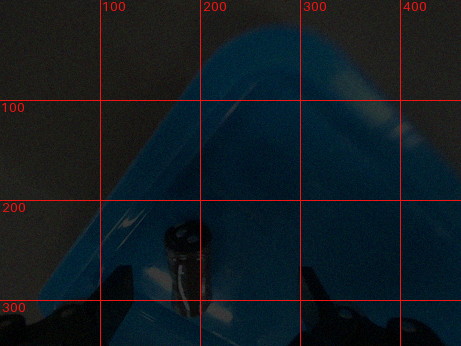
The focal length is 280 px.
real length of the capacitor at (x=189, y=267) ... 6.5 centimetres.
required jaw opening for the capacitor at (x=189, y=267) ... 2.5 centimetres.
